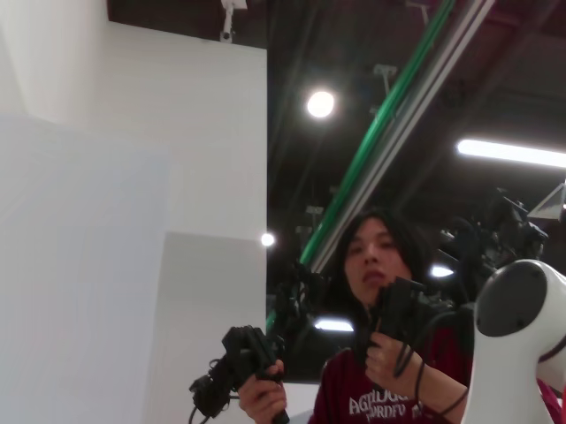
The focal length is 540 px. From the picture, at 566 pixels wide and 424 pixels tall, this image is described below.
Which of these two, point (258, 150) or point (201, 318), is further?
point (258, 150)

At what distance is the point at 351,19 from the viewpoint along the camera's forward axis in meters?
3.476

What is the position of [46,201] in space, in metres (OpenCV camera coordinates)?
(-0.348, -0.019, 0.819)

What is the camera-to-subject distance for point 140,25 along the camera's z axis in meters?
2.323

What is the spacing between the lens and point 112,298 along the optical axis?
2.576 ft

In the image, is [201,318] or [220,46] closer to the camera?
[201,318]

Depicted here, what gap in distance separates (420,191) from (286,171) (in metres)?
1.307

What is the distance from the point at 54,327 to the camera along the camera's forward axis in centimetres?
74.4

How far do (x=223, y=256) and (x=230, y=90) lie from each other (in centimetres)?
78.7

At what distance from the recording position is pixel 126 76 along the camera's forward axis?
2.172 meters

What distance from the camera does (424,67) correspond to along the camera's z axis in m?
3.287

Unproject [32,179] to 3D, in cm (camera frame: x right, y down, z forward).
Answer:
(-37.3, -5.3, 82.8)

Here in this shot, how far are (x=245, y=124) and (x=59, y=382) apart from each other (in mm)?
1610

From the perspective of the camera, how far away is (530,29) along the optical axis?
3.431m

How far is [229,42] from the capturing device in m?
2.426

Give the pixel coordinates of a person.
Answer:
(380, 354)

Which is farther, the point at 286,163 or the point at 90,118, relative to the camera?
the point at 286,163

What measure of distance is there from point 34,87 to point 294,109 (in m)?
2.964
